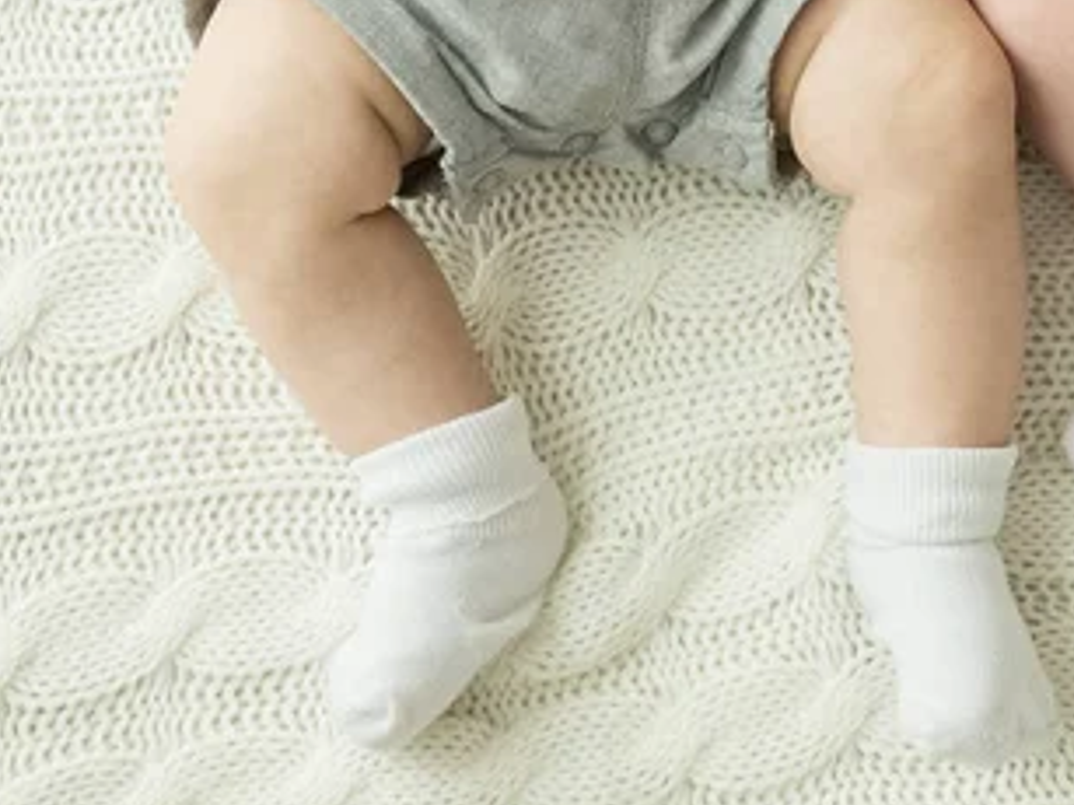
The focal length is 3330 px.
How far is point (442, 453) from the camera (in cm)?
89.6
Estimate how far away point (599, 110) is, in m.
0.897
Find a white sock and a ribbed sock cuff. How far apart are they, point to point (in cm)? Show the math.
White sock: pixel (446, 568), depth ≈ 89.7 cm
Ribbed sock cuff: pixel (456, 467), depth ≈ 89.6 cm
Offset in the image plane ≈ 2.8 cm
Depth offset = 89.7 - 89.6 = 0.1 cm
Straight-line distance = sqrt(offset in the image plane^2 + depth offset^2) = sqrt(2.8^2 + 0.1^2) = 2.8 cm
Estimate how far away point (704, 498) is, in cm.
93.1
